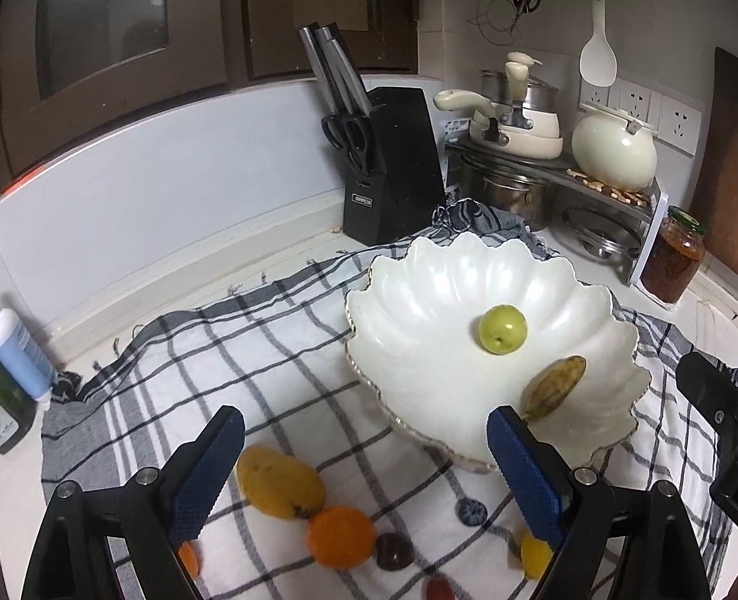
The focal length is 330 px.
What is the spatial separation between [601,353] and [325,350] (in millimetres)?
288

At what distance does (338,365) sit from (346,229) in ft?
0.871

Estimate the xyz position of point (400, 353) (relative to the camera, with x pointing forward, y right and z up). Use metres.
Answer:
(0.306, 0.030, -0.051)

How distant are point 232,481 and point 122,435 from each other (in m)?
0.141

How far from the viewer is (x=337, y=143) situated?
16.41 inches

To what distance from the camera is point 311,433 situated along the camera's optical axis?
0.257 meters

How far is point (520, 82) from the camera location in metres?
0.302

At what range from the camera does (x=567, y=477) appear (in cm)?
6.4

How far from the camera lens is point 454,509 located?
20.0cm

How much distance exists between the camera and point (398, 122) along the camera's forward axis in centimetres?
38.1

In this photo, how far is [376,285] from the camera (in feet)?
1.040

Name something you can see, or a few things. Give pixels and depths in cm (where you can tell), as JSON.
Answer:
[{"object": "small brownish banana", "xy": [554, 387], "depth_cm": 24.1}, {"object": "dark plum", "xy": [393, 551], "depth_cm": 16.3}, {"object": "yellow lemon", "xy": [536, 556], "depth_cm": 14.1}, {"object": "yellow mango", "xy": [280, 482], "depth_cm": 18.9}, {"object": "green round fruit", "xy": [502, 328], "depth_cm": 28.6}, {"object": "red fruit", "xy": [439, 597]}]

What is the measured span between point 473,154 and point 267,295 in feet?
1.348

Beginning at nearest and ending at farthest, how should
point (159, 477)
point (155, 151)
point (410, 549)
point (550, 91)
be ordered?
point (159, 477) < point (410, 549) < point (155, 151) < point (550, 91)

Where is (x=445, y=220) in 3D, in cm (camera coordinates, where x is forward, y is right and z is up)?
(51.3, 12.4, 13.0)

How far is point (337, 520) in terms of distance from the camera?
6.70 inches

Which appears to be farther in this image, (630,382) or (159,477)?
(630,382)

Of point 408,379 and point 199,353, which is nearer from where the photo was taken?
point 408,379
